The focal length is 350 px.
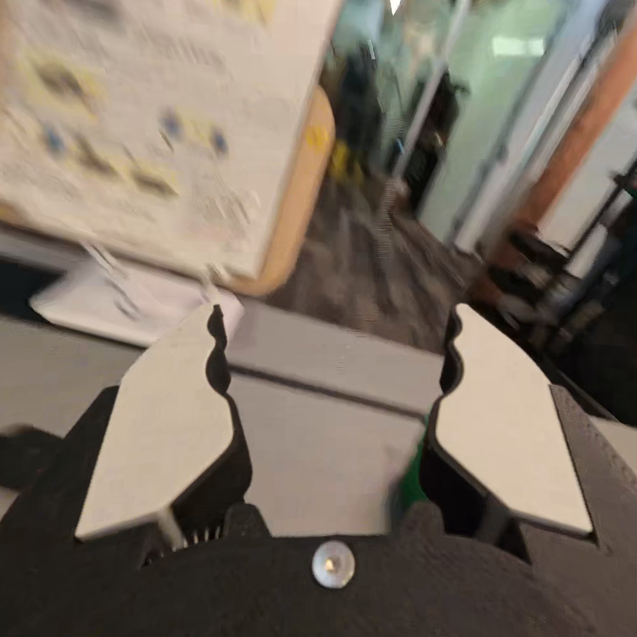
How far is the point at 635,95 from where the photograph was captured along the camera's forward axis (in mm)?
3654

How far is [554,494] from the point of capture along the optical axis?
0.198 ft

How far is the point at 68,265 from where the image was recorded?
0.551 metres

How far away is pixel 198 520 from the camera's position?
0.068m

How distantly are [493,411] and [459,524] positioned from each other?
0.025 meters

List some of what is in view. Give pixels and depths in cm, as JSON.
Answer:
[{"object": "table", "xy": [318, 422], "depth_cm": 43.7}, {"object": "green bin", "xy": [409, 472], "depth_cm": 37.4}, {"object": "instruction board", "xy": [137, 81], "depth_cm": 36.0}]

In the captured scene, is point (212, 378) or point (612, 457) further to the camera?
point (212, 378)

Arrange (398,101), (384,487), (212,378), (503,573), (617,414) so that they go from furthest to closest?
(398,101)
(617,414)
(384,487)
(212,378)
(503,573)

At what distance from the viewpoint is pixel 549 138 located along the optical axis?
3.756m

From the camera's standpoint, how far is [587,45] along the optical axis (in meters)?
3.399

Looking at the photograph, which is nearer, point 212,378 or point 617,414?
point 212,378

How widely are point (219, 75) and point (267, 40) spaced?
0.060 meters

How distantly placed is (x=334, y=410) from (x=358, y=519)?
0.137 meters

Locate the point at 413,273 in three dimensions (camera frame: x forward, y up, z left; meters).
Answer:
(3.063, 0.387, -0.851)

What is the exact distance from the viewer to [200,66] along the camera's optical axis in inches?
14.13

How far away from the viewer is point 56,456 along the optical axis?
2.90 inches

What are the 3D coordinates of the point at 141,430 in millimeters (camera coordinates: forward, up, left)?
(78, -24, 37)

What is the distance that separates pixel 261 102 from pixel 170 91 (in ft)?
0.294
